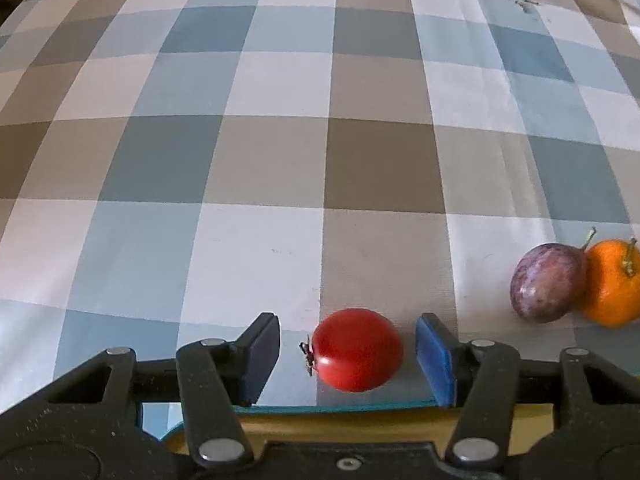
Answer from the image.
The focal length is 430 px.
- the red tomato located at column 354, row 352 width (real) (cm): 3.3
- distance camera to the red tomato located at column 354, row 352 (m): 0.152
